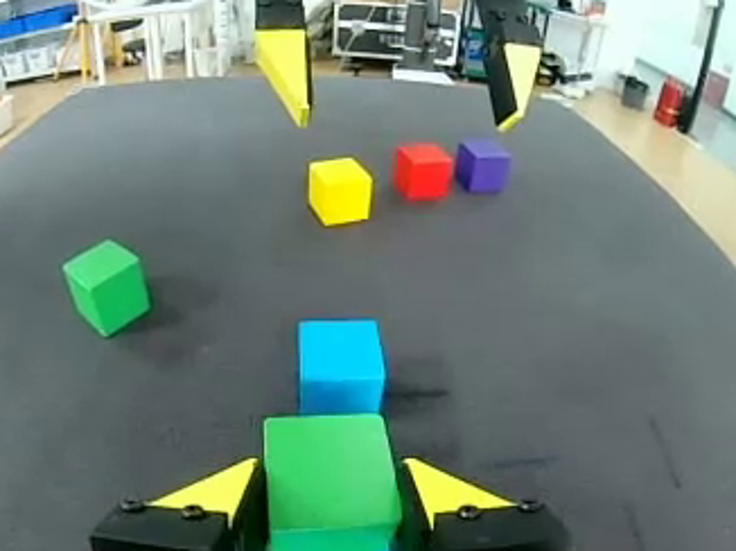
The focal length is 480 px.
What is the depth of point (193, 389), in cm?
19.0
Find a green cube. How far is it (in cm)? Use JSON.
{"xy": [326, 461], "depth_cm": 10.0}
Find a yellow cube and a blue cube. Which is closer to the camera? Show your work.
Yellow cube: at (342, 186), depth ~ 28.3 cm
Blue cube: at (342, 355), depth ~ 17.2 cm
Depths: 17.2 < 28.3
Answer: blue cube
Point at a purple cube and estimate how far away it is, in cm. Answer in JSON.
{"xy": [482, 168], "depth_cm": 33.3}
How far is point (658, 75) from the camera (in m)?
3.679
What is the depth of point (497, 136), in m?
0.442
